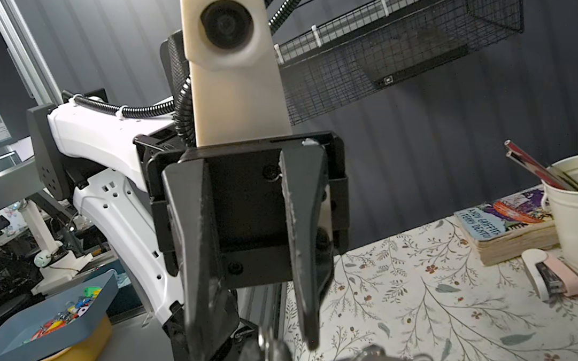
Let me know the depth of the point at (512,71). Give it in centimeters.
approx. 67.3 centimeters
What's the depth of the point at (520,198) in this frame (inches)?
approx. 23.6 inches
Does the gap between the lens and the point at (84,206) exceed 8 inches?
yes
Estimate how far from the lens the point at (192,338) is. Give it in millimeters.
approx. 108 millimeters
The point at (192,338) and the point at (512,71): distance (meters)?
approx. 0.751 meters
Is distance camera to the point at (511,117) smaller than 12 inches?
no
